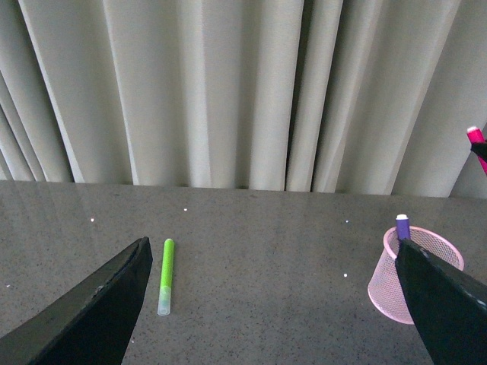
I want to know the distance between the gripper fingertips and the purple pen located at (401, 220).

35.0 cm

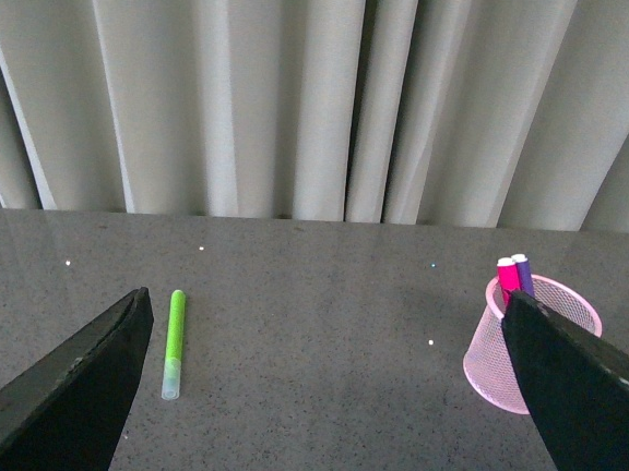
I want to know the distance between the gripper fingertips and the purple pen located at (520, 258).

33.5 cm

